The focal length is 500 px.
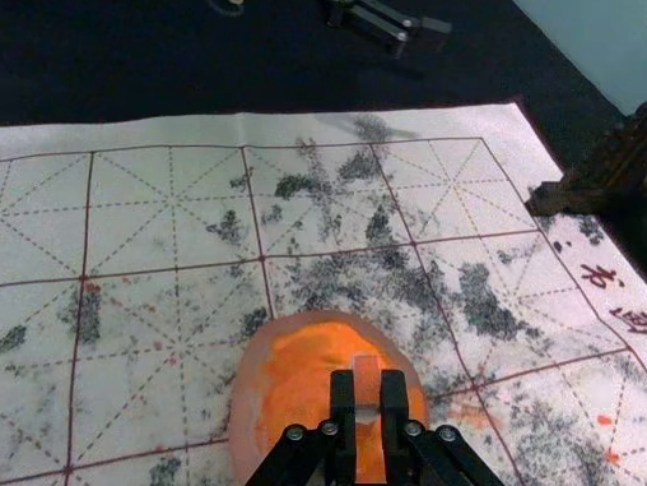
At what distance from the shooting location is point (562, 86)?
0.475 m

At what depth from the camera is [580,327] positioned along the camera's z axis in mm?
297

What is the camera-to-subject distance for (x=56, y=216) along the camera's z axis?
0.303 metres

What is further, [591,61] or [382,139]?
[591,61]

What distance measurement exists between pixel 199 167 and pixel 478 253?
7.71 inches

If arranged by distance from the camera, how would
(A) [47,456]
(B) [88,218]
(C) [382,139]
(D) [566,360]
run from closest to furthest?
(A) [47,456], (D) [566,360], (B) [88,218], (C) [382,139]

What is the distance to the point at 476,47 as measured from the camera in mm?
503

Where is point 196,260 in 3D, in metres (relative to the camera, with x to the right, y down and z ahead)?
(-0.074, 0.010, 0.296)

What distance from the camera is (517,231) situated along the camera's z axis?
13.56 inches

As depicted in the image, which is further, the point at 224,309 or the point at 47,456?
the point at 224,309

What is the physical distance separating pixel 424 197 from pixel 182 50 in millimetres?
246

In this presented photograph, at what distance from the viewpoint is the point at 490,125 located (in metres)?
0.419

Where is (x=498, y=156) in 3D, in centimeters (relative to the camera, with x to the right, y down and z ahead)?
(14.1, -7.0, 39.4)

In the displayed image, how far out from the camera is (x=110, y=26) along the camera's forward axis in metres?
0.438

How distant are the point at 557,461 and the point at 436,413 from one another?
6.1 cm

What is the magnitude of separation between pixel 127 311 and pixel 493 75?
0.390 m

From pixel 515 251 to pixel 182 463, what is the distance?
0.774 ft

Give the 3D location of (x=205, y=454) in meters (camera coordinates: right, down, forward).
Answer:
(-0.053, 0.096, 0.232)

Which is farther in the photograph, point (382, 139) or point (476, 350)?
point (382, 139)

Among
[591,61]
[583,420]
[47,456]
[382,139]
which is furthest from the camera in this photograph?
[591,61]

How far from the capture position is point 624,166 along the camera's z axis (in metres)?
0.322

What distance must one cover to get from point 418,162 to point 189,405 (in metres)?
0.236

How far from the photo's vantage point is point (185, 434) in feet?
0.776
